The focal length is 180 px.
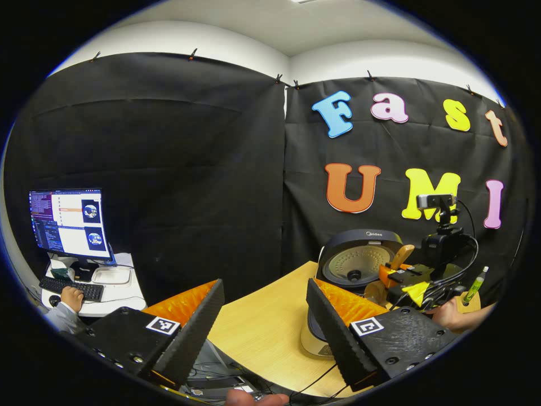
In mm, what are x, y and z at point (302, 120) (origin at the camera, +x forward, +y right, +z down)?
(1045, 206, -605)

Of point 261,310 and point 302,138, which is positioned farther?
point 302,138

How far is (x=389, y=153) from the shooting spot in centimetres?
76.5

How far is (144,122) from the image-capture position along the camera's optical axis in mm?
583

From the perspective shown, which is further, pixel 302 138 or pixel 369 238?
pixel 302 138

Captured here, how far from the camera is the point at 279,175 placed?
109.8 centimetres

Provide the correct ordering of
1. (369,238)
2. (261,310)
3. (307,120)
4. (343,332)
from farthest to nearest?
(307,120) > (261,310) > (369,238) > (343,332)

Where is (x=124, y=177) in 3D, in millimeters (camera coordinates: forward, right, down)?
(589, -636, -129)

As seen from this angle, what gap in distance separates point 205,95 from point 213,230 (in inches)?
32.01

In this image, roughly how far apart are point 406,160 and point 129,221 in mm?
1384

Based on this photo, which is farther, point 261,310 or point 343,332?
point 261,310

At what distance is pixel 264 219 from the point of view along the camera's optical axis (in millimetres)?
1076

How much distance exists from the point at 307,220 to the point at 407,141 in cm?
78.2

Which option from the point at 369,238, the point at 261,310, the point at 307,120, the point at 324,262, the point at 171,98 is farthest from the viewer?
the point at 307,120

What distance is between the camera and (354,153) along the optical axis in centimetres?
89.1

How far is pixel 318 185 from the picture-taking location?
102.6cm

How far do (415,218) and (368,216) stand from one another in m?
0.268

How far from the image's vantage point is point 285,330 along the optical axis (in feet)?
1.317

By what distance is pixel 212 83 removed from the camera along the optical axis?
2.391ft

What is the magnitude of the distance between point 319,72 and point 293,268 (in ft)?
5.327

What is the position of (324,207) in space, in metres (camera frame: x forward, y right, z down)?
(1.006, 0.314, 0.031)

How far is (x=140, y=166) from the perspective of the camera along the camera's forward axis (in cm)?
62.5

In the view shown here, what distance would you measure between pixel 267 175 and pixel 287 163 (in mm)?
168
